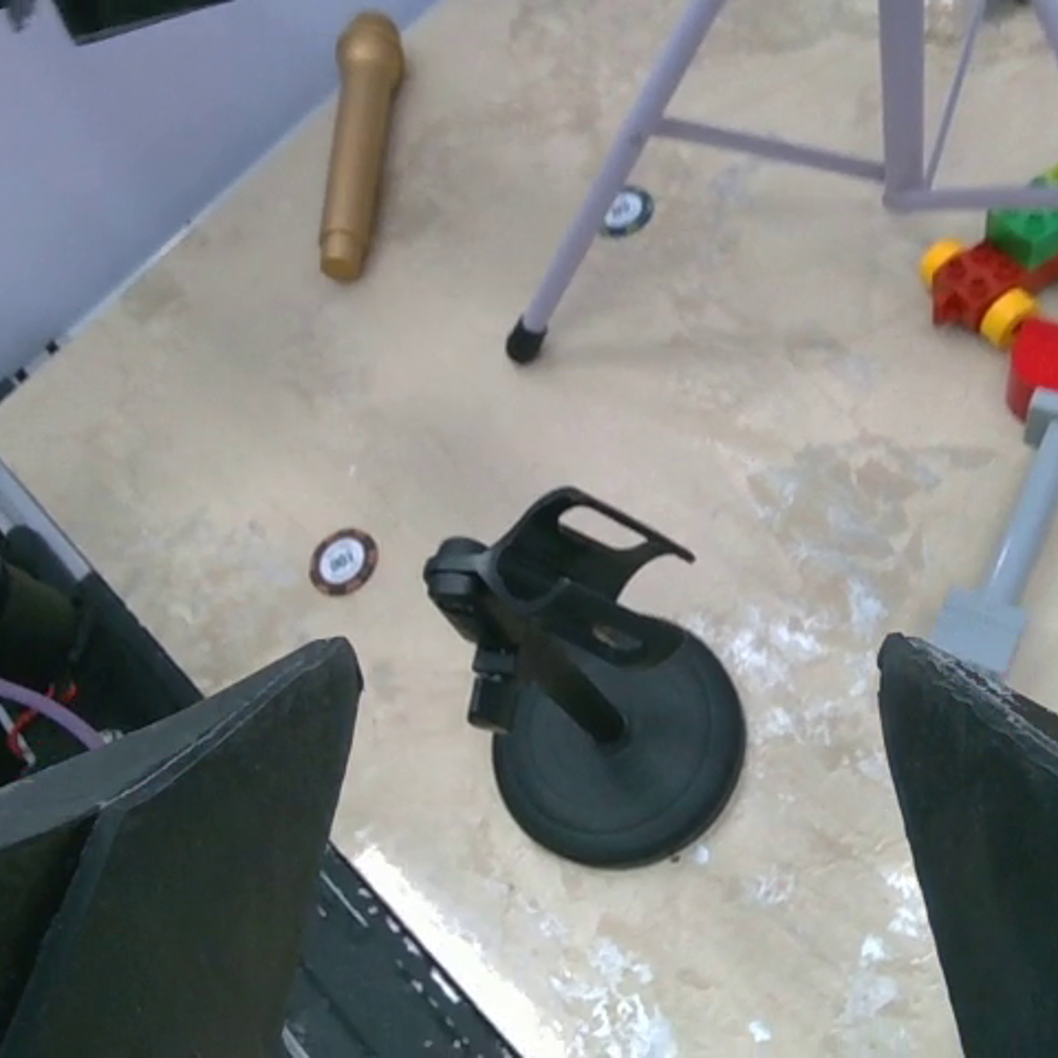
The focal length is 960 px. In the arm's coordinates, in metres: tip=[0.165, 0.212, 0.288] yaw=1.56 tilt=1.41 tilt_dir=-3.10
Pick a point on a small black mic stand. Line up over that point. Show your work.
Small black mic stand: pixel (605, 708)
Spot straight below the gripper: (804, 987)
Error right in the image: about -0.065 m
Error up in the image: about 0.101 m
Image right, in the arm's axes = (cos(yaw), sin(yaw)) = (cos(1.56), sin(1.56)) = (0.011, 1.000)
Image up, in the arm's axes = (-sin(yaw), cos(yaw)) = (-1.000, 0.011)
Move = error right * image right + error up * image up = -0.065 * (0.011, 1.000) + 0.101 * (-1.000, 0.011) = (-0.102, -0.064) m
Target = tip + move = (0.165, 0.212) + (-0.102, -0.064) = (0.063, 0.148) m
Distance to move = sqrt((-0.102)^2 + (-0.064)^2) = 0.120 m
Lined up before the move (within 0.02 m)? 0.120 >= 0.02, so no
